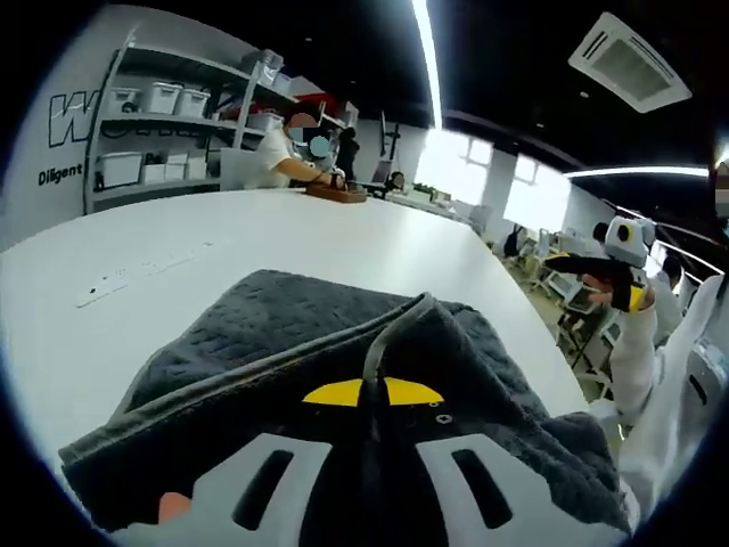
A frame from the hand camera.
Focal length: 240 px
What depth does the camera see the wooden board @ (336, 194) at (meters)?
About 1.180 meters from the camera.
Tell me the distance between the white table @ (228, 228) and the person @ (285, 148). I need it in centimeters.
roughly 99.0 centimeters
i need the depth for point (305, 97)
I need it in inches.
Around 136.4 inches.
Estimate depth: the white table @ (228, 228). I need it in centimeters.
I'd estimate 45.2 centimeters.
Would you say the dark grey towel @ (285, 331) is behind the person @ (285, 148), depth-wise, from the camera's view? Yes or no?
No
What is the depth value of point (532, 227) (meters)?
Close to 5.253 meters.
